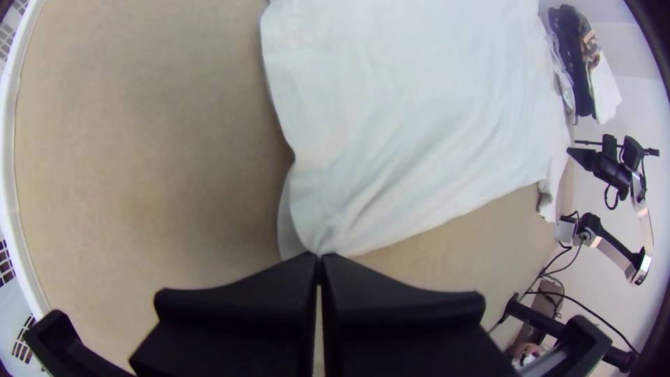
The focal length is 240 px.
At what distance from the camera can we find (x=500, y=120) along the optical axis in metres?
0.177

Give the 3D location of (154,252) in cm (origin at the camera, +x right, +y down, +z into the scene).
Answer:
(-9.3, 3.4, 11.1)

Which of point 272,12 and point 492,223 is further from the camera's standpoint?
point 492,223

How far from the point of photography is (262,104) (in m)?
0.123

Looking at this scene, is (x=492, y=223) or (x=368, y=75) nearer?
(x=368, y=75)

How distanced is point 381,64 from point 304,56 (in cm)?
5.3

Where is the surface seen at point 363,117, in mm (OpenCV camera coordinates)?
(27, -44, 135)

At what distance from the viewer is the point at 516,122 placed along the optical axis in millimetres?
186

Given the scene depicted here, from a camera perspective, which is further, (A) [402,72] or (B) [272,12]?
(A) [402,72]

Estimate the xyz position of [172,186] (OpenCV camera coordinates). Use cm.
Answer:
(-7.8, -0.4, 11.2)

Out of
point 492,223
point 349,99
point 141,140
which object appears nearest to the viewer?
point 141,140

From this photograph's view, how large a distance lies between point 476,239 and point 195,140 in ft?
0.859

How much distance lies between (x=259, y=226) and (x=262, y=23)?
11.9 centimetres

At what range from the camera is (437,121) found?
154 millimetres

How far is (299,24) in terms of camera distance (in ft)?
0.385

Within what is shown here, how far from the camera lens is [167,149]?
0.356ft

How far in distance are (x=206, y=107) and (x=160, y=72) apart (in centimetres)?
3.7

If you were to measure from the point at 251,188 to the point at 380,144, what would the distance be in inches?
3.10

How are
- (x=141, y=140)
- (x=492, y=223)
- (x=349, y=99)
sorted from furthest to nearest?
(x=492, y=223) → (x=349, y=99) → (x=141, y=140)

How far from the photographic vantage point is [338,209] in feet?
0.429

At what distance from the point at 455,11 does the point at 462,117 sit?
12.4cm

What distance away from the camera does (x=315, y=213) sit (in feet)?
0.415

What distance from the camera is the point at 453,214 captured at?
0.181 metres
